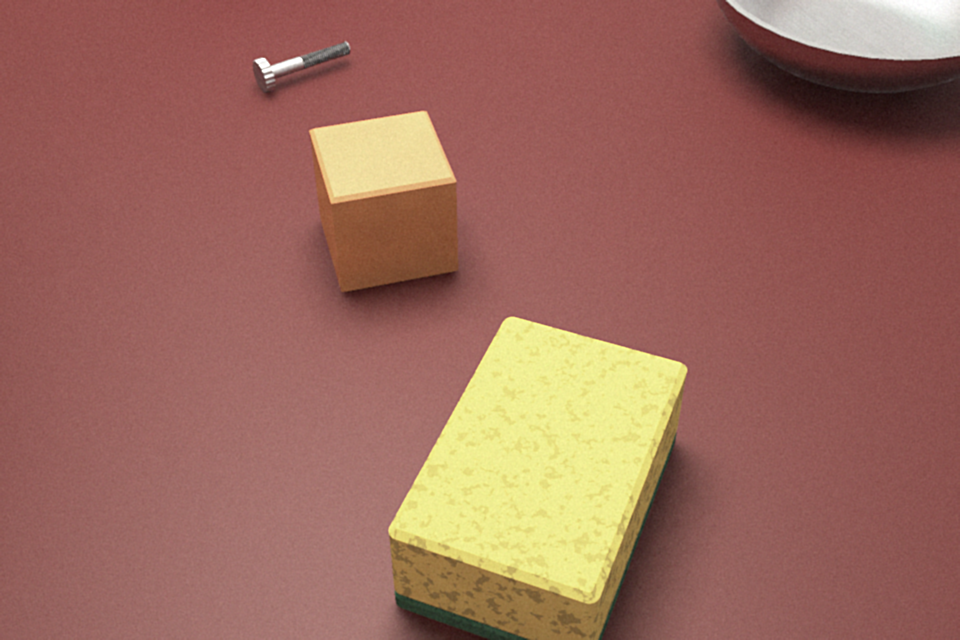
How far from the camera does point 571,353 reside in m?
0.368

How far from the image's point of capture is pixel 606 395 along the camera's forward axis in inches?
14.02

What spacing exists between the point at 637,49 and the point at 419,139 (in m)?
0.164

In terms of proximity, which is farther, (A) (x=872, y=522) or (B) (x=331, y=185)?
(B) (x=331, y=185)

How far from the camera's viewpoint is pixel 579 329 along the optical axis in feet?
1.400

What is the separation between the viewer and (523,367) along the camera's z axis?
36.4cm

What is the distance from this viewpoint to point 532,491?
33.1 centimetres

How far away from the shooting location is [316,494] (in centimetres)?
37.6

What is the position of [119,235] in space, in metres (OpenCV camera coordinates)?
(-0.136, -0.032, 0.464)

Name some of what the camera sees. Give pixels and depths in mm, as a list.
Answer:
- block (385, 200): 416 mm
- bolt (294, 65): 531 mm

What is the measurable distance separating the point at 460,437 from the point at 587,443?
0.036 metres

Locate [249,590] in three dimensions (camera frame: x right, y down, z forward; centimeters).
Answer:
(-6.6, 7.7, 35.1)

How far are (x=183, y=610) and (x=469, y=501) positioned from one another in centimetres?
8.9

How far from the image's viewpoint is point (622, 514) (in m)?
0.326

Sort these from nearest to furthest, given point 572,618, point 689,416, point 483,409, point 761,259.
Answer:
point 572,618, point 483,409, point 689,416, point 761,259

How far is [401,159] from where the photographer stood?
16.75 inches

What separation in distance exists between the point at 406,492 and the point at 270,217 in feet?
0.474

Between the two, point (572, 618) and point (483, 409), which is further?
point (483, 409)
